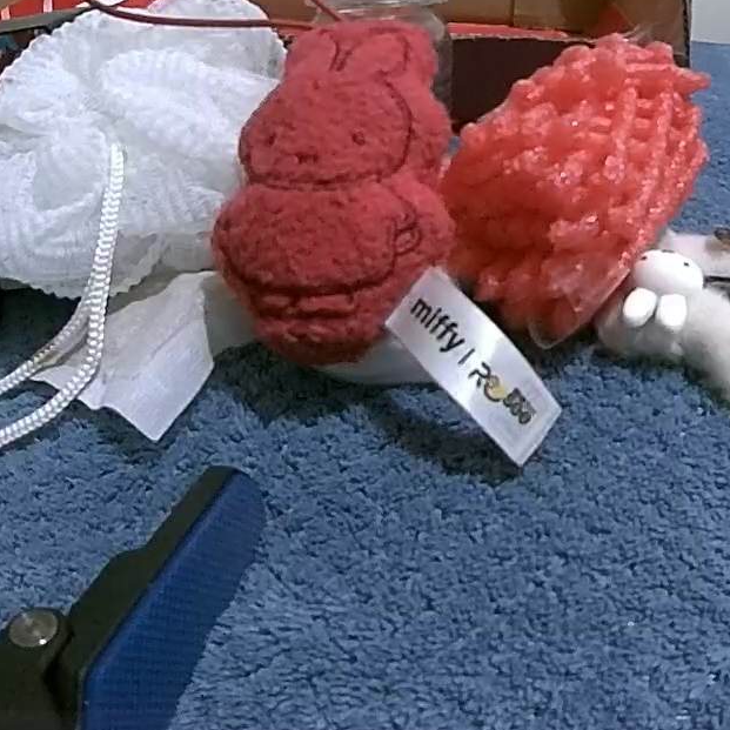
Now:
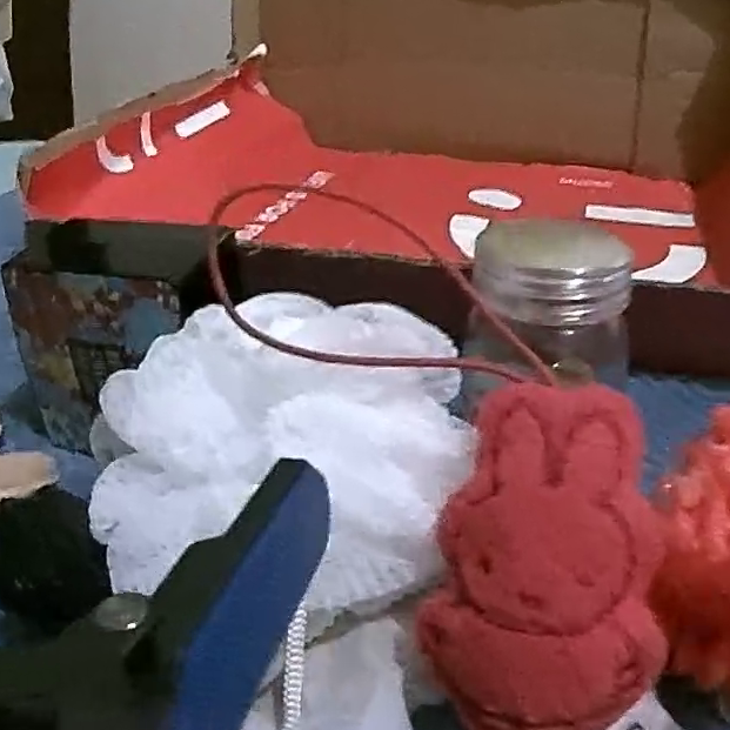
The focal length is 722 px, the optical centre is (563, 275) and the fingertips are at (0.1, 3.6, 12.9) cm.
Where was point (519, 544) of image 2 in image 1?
[300, 115]
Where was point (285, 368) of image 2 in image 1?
[124, 33]
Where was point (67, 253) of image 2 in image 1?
out of view
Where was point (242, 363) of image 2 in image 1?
[90, 40]
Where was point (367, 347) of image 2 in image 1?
[197, 12]
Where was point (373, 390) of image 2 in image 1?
[201, 50]
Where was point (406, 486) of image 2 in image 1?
[219, 116]
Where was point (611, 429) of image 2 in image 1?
[400, 39]
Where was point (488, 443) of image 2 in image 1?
[289, 63]
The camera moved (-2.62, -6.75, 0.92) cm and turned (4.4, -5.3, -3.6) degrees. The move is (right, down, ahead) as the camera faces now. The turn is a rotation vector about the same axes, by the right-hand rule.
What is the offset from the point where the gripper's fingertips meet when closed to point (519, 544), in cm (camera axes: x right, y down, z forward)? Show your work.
In image 1: (300, 115)
Lens distortion: large, but it mostly cancels out here
Without the rotation = (300, 115) rotated by (-4.4, 5.3, 3.6) degrees = (385, 163)
Shift in y = 163 − 544 = -381 px
Pixels from centre = 163 − 275 = -112 px
Depth = (focal length × move down − pixels from centre × move ahead) / shift = (722 × (-6.75) − (-112) × 0.92) / (-381) = (-4873.5 − (-103.04)) / (-381) = -4770.46 / (-381) = 12.5 cm
Right of the camera ≈ -0.8 cm
Down from the camera ≈ 4.9 cm
Offset = (right, down, depth) − fingertips = (-0.8, 4.9, 12.5) − (0.1, 3.6, 12.9) = (-0.9, 1.3, -0.4) cm
Between the fingers? maybe
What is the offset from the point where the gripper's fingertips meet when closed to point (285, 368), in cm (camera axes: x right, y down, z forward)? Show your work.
In image 1: (124, 33)
Lens distortion: too large to triangulate
Depth ≈ 13.7 cm
Right of the camera ≈ -5.6 cm
Down from the camera ≈ 1.9 cm
Offset = (right, down, depth) − fingertips = (-5.6, 1.9, 13.7) − (0.1, 3.6, 12.9) = (-5.7, -1.7, 0.8) cm
Between the fingers? no
